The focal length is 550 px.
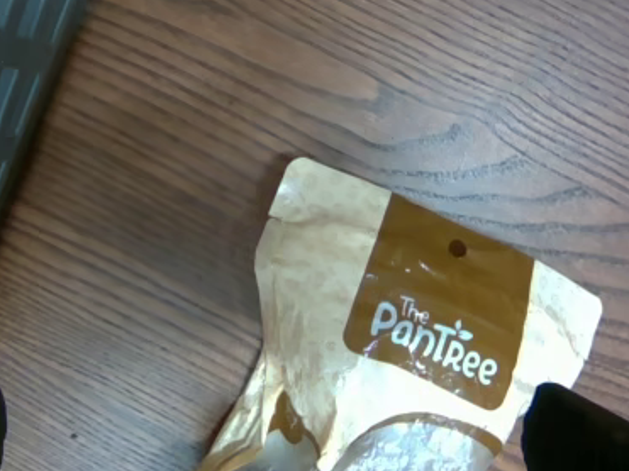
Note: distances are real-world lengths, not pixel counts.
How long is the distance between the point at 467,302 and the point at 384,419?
56 mm

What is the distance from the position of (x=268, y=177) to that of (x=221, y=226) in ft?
0.103

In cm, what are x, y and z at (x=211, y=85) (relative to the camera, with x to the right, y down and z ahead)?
(-4.6, -6.7, 24.0)

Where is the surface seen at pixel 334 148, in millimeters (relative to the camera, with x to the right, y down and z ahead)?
(8, -39, 247)

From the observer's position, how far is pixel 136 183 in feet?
0.808

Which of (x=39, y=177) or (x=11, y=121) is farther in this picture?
(x=39, y=177)

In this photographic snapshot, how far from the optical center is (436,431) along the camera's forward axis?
0.221 meters

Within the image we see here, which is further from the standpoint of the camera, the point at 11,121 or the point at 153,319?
the point at 153,319

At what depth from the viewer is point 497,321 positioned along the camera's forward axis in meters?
0.227

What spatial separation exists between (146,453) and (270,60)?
19.9 cm

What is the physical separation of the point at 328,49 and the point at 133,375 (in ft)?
0.584

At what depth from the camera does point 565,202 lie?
0.255 m

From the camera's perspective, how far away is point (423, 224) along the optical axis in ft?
0.758

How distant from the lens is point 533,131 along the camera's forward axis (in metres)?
0.249

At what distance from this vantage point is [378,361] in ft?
0.702

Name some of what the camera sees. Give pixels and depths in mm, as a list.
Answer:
- brown pouch [426,329]: 216 mm

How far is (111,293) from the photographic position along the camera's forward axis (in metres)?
0.255

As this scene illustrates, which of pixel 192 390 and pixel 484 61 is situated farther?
pixel 192 390
